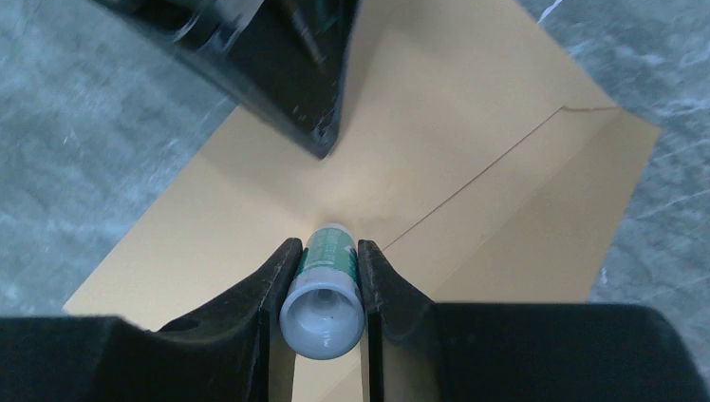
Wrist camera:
Give the depth of the envelope at (470,113) relative to the camera. Report lengths in cm. Format: JSON
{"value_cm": 16.1}

Give the depth of the point at (298,124) relative to the camera. Report lengths in cm. Format: JSON
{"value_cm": 13.2}

Give the depth of the point at (692,177) relative to the camera. Report lengths in cm. Format: JSON
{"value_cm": 16.4}

Give the depth of the point at (233,33) relative to the camera. Report lengths in cm. Format: JSON
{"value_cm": 8.2}

Give the depth of the point at (474,86) relative to the camera. Report lengths in cm. Format: JSON
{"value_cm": 15.9}

Give the depth of the point at (9,270) relative to the camera. Report lengths in cm. Format: JSON
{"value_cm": 17.9}

Check: the point at (52,38) nearer than 10 cm to camera? Format: JSON
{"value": false}

